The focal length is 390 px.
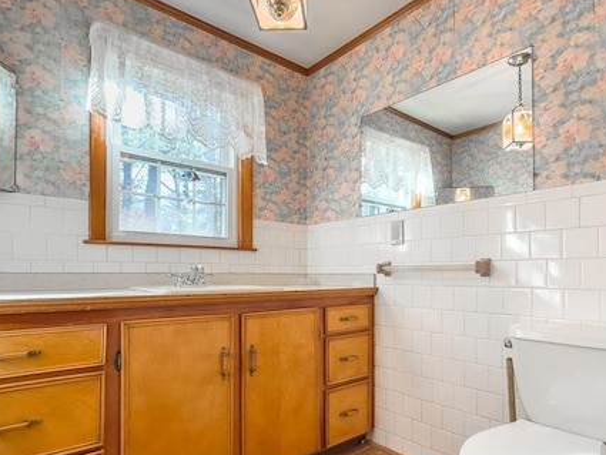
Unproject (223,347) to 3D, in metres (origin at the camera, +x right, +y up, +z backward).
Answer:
(-0.33, -0.51, -1.62)

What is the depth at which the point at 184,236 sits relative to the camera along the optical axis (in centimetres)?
228

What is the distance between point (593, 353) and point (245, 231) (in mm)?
1886

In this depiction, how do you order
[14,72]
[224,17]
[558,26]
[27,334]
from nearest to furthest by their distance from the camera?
[27,334] → [558,26] → [14,72] → [224,17]

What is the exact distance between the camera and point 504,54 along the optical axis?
5.71ft

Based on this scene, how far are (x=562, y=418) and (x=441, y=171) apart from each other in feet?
3.93

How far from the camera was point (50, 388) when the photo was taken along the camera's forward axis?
1.26 m

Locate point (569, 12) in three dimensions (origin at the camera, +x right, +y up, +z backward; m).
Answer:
(1.06, 0.84, -1.54)

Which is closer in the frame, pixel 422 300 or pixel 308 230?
pixel 422 300

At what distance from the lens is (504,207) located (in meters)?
1.66

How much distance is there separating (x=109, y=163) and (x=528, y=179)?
6.51ft

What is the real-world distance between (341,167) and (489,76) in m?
1.02

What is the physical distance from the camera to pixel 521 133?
1.64 metres

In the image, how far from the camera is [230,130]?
2387 millimetres

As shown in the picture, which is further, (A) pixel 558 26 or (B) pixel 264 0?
(A) pixel 558 26

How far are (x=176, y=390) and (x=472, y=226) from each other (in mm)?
1466

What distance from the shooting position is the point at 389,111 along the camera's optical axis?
7.40ft

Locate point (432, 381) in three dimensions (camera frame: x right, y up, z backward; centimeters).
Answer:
(66, -79, -185)

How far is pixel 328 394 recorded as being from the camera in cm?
195

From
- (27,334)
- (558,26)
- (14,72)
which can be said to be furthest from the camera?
(14,72)

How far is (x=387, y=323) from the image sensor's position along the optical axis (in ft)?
6.98

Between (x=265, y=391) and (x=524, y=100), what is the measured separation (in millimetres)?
1710

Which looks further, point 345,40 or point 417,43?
point 345,40
